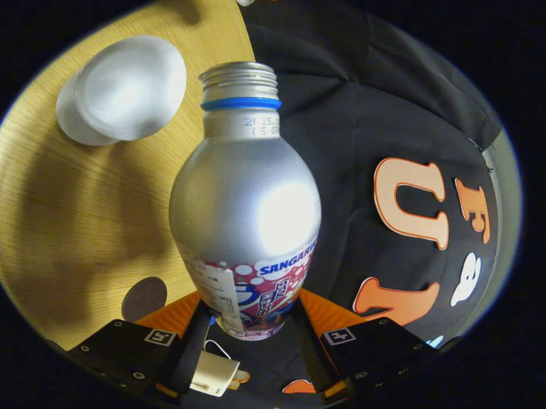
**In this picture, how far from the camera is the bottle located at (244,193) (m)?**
0.067 metres

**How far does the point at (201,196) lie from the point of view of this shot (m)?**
0.067 metres

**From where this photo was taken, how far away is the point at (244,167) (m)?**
0.069 metres

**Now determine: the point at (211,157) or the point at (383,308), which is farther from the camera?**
the point at (383,308)

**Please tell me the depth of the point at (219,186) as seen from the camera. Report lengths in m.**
0.067 metres

